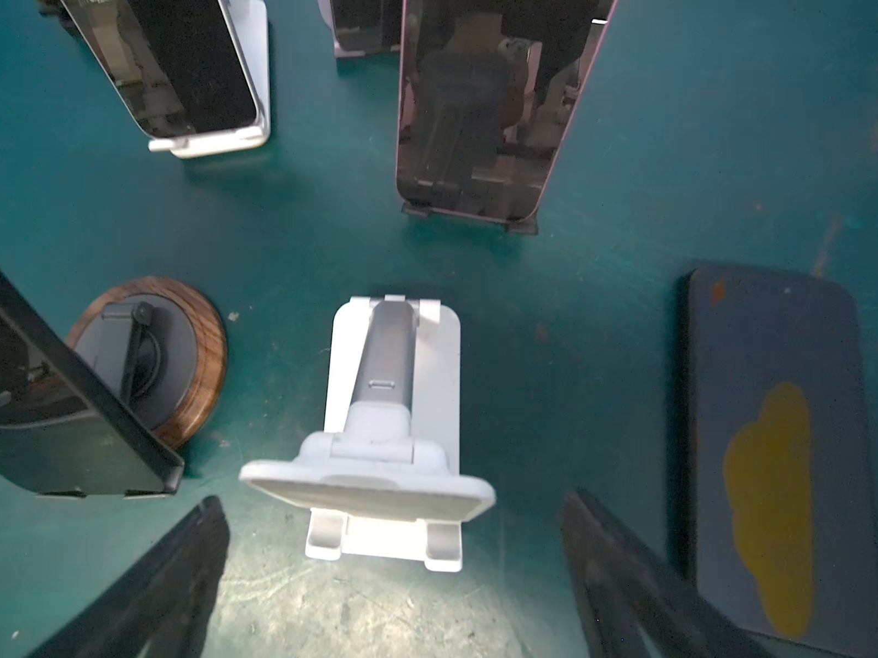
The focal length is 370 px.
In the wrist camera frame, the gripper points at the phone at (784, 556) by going down.
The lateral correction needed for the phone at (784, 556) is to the right.
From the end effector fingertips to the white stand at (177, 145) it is 22.7 centimeters.
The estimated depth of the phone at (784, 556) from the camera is 15.5 centimeters.
